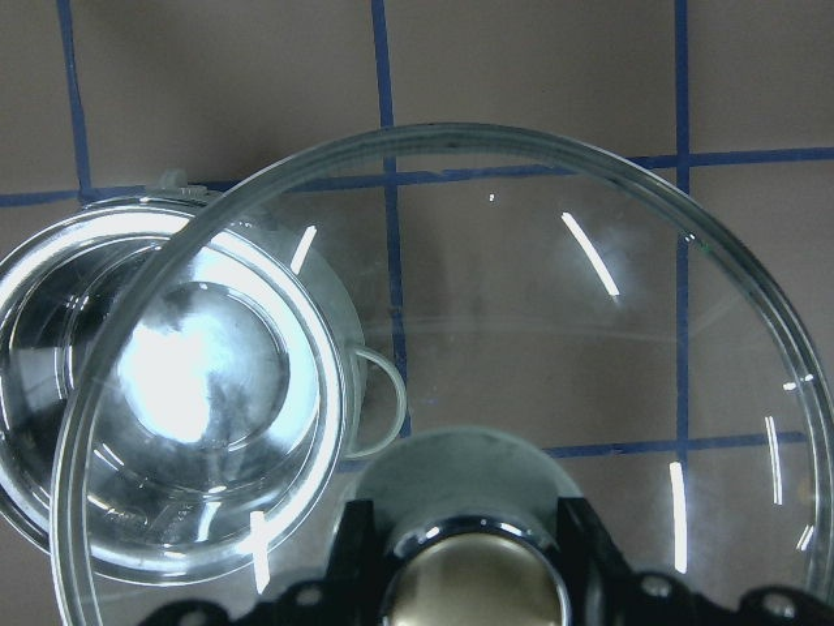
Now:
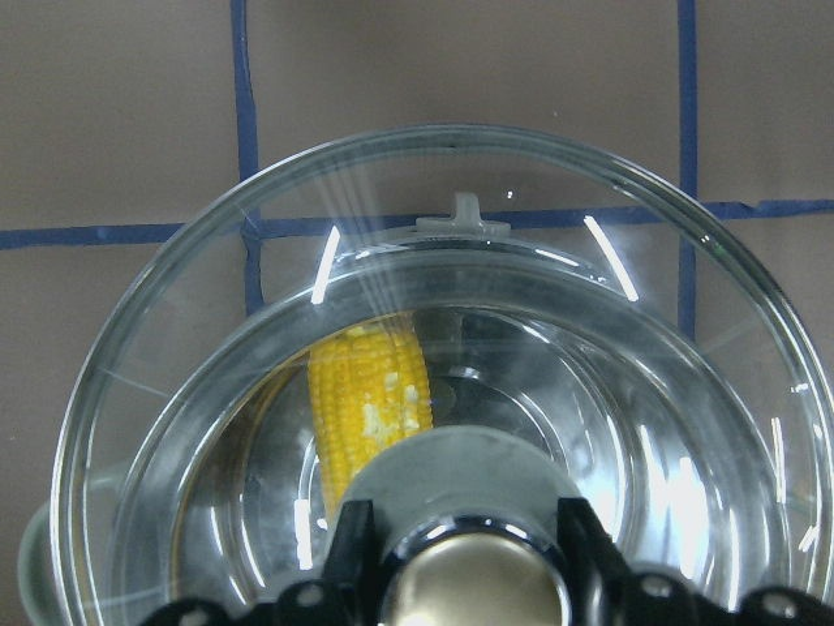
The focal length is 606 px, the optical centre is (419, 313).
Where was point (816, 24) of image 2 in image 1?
[476, 39]
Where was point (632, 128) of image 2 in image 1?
[345, 119]
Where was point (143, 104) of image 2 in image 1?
[9, 113]
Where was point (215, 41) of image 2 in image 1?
[53, 68]
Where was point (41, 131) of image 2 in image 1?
out of view
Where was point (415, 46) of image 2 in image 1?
[188, 67]
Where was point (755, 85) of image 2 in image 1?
[432, 86]
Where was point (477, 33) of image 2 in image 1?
[231, 56]
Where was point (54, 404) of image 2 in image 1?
out of view
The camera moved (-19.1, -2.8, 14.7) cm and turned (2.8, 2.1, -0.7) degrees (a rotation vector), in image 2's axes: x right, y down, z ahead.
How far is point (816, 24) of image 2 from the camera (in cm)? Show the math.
Match in image 1: (476, 39)
Lens distortion: small
Corrected for the turn = (476, 39) rotated by (-2.8, -2.1, 0.7) degrees = (456, 75)
Disparity in x = 456 - 816 = -360 px
Pixels from centre = 456 - 419 = 37 px
Depth = (focal length × move right - pixels from centre × move ahead) / disparity = (606 × (-19.1) - 37 × 14.7) / (-360) = (-11574.6 - 543.9) / (-360) = -12118.5 / (-360) = 33.7 cm
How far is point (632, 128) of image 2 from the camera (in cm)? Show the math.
Match in image 1: (345, 119)
Lens distortion: small
Corrected for the turn = (345, 119) rotated by (-2.8, -2.1, 0.7) degrees = (326, 149)
Disparity in x = 326 - 632 = -306 px
Pixels from centre = 326 - 419 = -93 px
Depth = (focal length × move right - pixels from centre × move ahead) / disparity = (606 × (-19.1) - (-93) × 14.7) / (-306) = (-11574.6 - (-1367.1)) / (-306) = -10207.5 / (-306) = 33.4 cm
